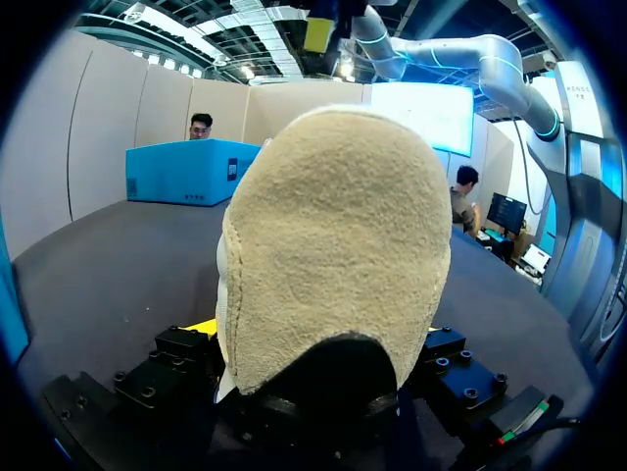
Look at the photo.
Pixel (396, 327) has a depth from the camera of 4.8cm.
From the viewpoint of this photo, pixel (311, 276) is 4.6cm away.
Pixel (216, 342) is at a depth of 7.3cm.
